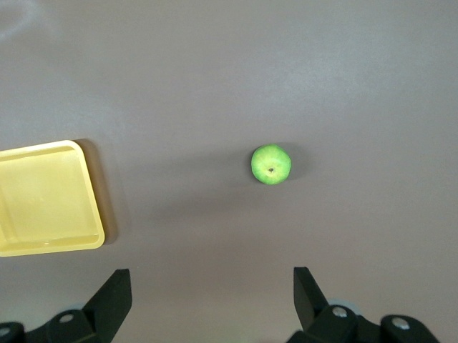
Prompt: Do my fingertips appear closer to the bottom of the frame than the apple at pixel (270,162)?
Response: yes

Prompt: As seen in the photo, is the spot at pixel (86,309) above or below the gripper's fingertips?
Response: below

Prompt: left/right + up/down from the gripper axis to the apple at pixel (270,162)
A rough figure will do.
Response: 9 cm right, 4 cm up

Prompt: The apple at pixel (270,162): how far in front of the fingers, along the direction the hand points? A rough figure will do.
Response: 36 cm

